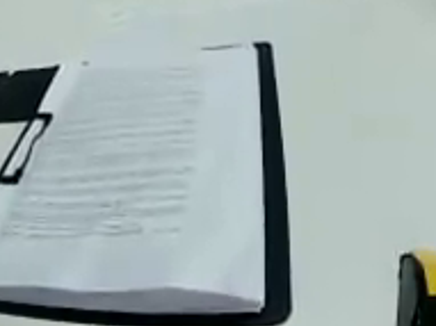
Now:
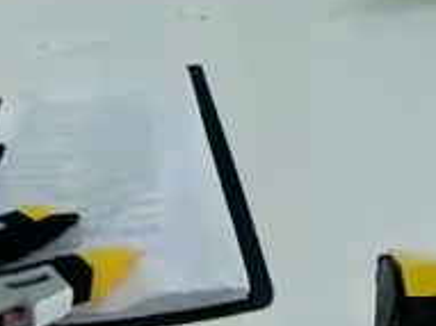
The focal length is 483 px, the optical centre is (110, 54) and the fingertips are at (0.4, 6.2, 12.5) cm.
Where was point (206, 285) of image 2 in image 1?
[221, 287]
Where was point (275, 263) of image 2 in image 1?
[303, 269]
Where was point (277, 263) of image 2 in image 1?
[306, 269]
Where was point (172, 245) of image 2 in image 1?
[195, 234]
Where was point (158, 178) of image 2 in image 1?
[198, 159]
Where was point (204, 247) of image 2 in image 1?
[228, 241]
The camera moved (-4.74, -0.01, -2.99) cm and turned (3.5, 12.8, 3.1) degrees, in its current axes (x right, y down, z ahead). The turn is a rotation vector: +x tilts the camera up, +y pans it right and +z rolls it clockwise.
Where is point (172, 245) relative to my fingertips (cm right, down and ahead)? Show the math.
In image 1: (195, 234)
Lens distortion: large, but it has little effect on this depth
Corrected for the turn = (195, 234) rotated by (-3.5, -12.8, -3.1) degrees = (97, 263)
Shift in x = 97 - 172 = -75 px
Pixels from centre = 97 - 110 = -13 px
Depth = (focal length * move right - pixels from centre * move ahead) / shift = (483 * (-4.74) - (-13) * (-2.99)) / (-75) = (-2289.42 - 38.87) / (-75) = -2328.29 / (-75) = 31.0 cm
Right of the camera: about 4.2 cm
Down from the camera: about 13.1 cm
Offset = (right, down, depth) - fingertips = (4.2, 13.1, 31.0) - (0.4, 6.2, 12.5) = (3.8, 6.9, 18.5) cm
Between the fingers? no
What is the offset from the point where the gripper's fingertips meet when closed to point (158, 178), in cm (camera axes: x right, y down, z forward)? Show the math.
In image 1: (198, 159)
Lens distortion: small
Corrected for the turn = (198, 159) rotated by (-3.5, -12.8, -3.1) degrees = (96, 186)
Shift in x = 96 - 158 = -62 px
Pixels from centre = 96 - 110 = -14 px
Depth = (focal length * move right - pixels from centre * move ahead) / shift = (483 * (-4.74) - (-14) * (-2.99)) / (-62) = (-2289.42 - 41.86) / (-62) = -2331.28 / (-62) = 37.6 cm
Right of the camera: about 3.8 cm
Down from the camera: about 10.0 cm
Offset = (right, down, depth) - fingertips = (3.8, 10.0, 37.6) - (0.4, 6.2, 12.5) = (3.4, 3.8, 25.1) cm
Between the fingers? no
